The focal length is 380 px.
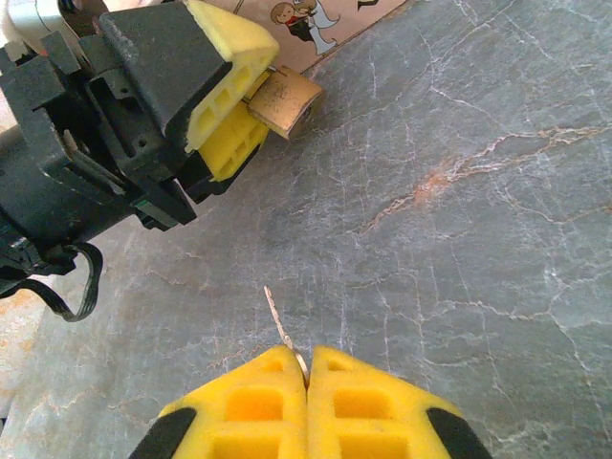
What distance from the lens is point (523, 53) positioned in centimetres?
13.2

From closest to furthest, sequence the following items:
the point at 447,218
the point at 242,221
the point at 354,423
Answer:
the point at 354,423, the point at 447,218, the point at 242,221

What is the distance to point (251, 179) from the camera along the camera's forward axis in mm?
234

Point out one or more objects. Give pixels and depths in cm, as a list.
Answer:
- thin silvery key (276, 320): 18.0 cm
- small brass padlock (285, 103): 17.9 cm

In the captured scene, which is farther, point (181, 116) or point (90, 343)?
point (90, 343)

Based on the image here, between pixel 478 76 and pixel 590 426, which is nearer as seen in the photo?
pixel 590 426

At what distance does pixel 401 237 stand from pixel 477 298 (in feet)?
0.12

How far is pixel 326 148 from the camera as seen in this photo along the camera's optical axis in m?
0.19

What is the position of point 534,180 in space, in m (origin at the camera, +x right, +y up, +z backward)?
(0.072, 0.015, -0.119)

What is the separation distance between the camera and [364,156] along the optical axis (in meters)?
0.17

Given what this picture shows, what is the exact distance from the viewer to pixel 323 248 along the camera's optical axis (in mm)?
175

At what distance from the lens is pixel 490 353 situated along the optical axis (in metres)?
0.11

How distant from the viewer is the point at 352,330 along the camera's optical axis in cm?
15.1

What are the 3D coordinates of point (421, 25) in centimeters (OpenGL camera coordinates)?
(5.1, 9.2, -17.0)

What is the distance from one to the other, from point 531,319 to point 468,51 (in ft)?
0.35

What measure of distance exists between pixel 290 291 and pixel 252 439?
0.12 meters

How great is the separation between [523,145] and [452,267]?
4.7 cm

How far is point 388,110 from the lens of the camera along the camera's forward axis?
170mm
